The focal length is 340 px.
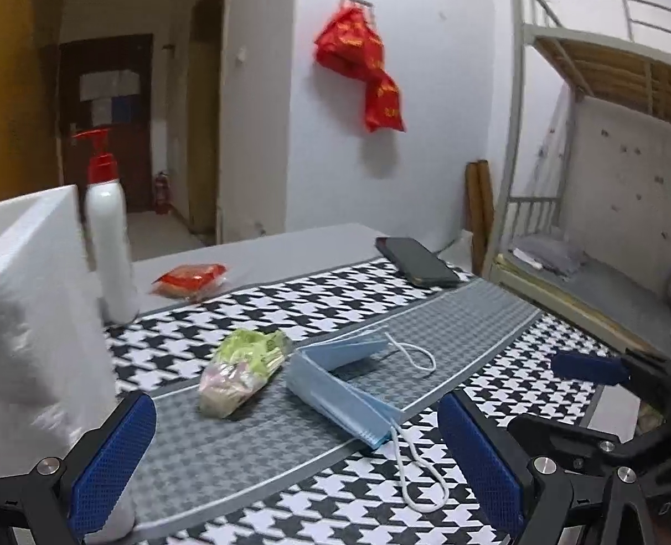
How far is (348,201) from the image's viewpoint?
1.623 metres

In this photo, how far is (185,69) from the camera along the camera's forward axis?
2308 mm

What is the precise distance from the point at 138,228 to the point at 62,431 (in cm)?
330.4

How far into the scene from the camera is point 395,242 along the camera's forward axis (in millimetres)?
561

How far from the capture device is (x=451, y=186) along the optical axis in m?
2.102

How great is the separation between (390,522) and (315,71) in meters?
1.479

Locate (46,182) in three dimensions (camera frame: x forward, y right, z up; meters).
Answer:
(1.967, -2.308, 0.793)

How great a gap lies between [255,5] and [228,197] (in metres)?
1.146

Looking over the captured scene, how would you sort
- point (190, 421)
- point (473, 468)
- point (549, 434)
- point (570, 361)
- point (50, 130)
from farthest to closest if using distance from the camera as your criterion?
point (50, 130)
point (190, 421)
point (570, 361)
point (549, 434)
point (473, 468)

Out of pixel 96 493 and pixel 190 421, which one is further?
pixel 190 421

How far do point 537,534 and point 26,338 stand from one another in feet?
0.471

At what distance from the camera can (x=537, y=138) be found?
1.881 meters

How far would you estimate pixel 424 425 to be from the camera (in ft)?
0.766

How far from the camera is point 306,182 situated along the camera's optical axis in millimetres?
1446

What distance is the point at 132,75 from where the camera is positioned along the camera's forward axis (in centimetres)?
268.1

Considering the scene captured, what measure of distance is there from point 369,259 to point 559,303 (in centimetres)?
107.6

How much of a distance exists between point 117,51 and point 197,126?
63.80 inches

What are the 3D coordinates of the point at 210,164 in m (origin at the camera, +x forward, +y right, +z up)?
(2.567, -1.000, 0.901)

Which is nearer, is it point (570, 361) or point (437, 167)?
point (570, 361)

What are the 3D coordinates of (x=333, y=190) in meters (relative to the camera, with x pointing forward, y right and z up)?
(1.543, -0.007, 0.377)

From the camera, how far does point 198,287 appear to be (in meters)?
0.355

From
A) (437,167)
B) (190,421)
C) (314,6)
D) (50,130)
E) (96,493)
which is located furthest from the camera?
(50,130)

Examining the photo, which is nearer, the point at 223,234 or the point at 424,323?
the point at 424,323
